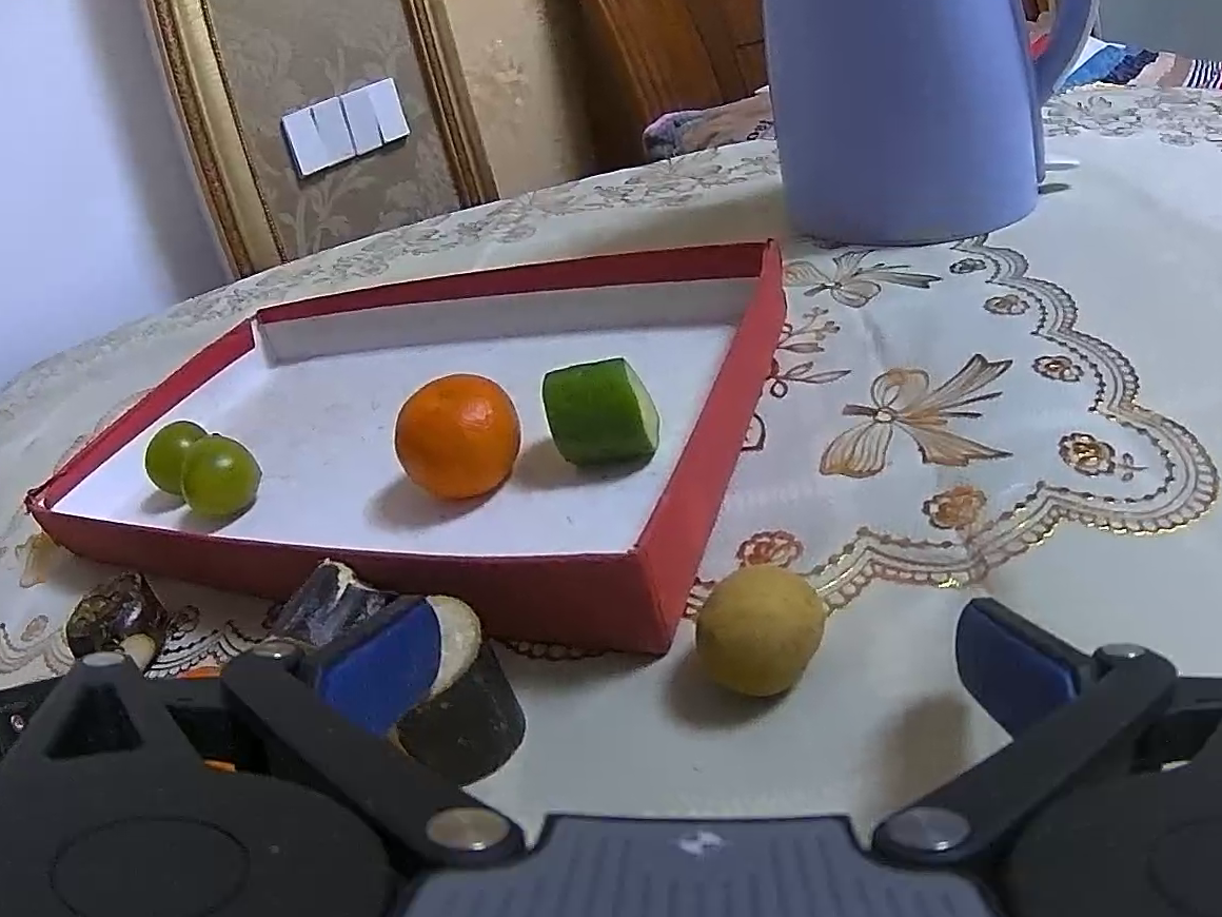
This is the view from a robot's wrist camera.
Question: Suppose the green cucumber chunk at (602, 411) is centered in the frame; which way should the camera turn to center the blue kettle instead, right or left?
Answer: right

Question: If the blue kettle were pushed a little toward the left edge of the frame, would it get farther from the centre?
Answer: no

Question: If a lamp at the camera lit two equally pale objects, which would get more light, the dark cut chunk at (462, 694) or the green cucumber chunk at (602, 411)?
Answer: the dark cut chunk

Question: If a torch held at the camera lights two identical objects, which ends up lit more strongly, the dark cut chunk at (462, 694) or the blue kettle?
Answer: the dark cut chunk

